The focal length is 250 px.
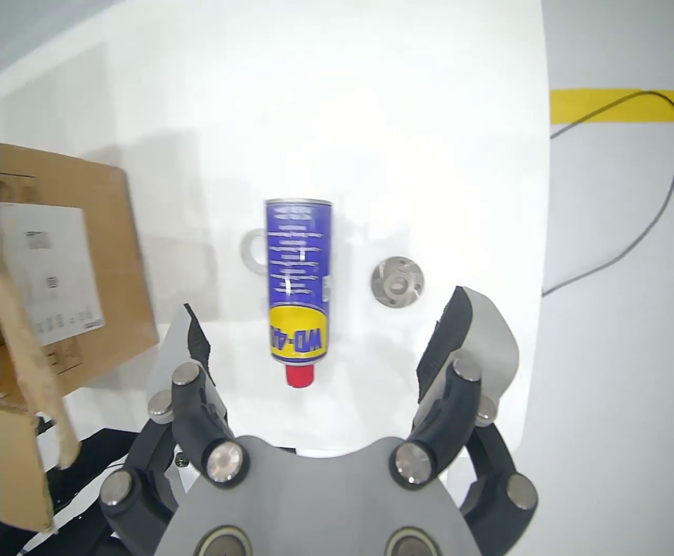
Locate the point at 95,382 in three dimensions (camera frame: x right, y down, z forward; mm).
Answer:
(-381, 172, 386)

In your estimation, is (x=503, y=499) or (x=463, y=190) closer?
(x=503, y=499)

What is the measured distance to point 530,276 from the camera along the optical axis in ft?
0.85

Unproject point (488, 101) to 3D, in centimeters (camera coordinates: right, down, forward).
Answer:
(14.9, -16.7, 23.8)

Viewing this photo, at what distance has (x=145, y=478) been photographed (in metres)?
0.06

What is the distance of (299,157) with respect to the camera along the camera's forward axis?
0.28 m

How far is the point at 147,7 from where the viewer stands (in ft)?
0.85

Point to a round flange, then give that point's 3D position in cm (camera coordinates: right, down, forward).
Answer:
[396,281], at (6.5, 0.9, 26.7)

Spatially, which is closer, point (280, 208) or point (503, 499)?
point (503, 499)

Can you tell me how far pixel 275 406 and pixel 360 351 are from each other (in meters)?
0.14

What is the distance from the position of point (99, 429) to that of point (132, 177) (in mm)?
424

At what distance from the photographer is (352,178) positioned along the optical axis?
0.27 m

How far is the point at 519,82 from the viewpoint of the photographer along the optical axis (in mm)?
230

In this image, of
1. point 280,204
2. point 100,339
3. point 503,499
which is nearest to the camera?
point 503,499

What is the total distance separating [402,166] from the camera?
0.856ft

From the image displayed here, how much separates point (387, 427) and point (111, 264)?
1.277ft

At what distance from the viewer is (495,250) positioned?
26.1 centimetres

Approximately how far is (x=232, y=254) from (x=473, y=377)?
0.29 m
